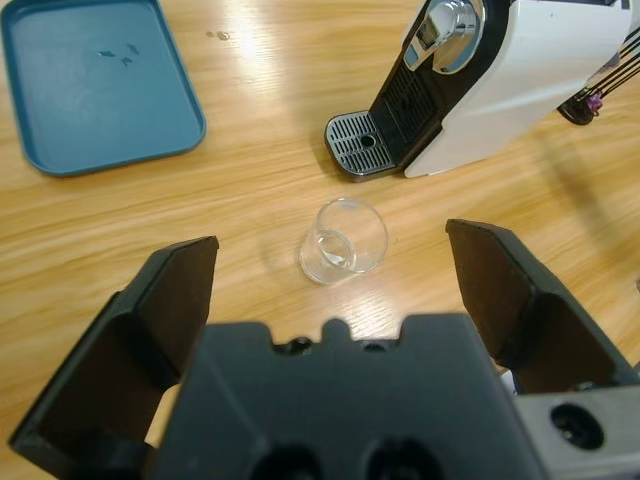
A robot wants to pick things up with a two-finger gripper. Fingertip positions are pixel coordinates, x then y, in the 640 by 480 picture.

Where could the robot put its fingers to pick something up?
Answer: [[310, 213], [388, 253]]

